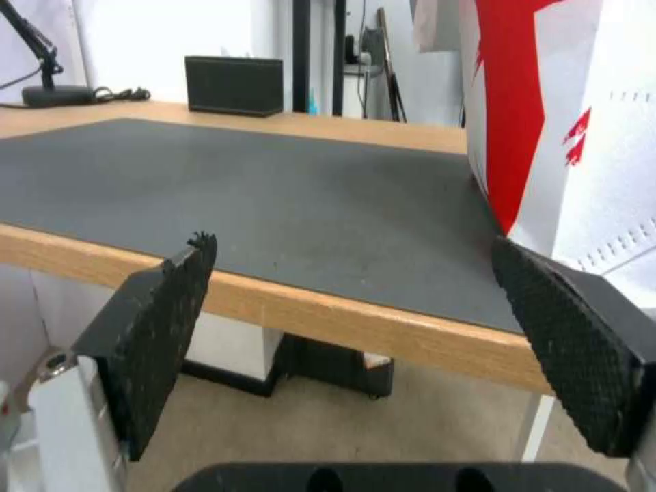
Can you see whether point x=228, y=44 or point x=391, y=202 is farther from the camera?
point x=228, y=44
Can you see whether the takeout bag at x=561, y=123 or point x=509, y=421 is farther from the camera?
point x=509, y=421
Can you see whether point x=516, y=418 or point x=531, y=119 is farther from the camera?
point x=516, y=418
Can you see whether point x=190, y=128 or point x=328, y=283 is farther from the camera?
point x=190, y=128
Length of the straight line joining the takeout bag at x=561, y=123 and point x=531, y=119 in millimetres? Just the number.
19
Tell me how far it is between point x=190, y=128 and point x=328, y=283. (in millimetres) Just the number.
525
